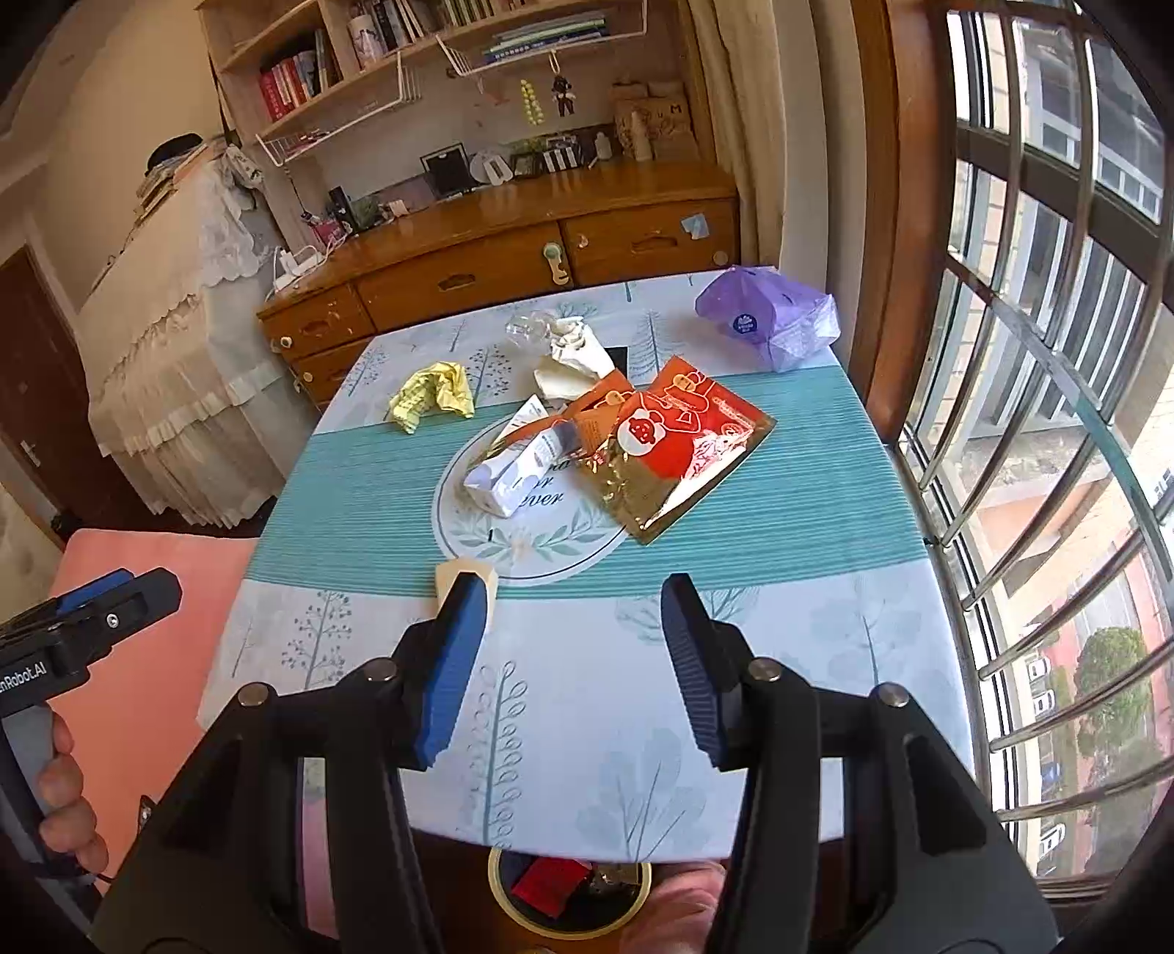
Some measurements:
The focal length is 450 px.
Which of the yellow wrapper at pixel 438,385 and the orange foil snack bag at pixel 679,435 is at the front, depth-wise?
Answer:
The orange foil snack bag.
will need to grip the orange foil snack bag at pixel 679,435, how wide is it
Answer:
4.0in.
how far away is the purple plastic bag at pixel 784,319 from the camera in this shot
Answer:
14.9in.
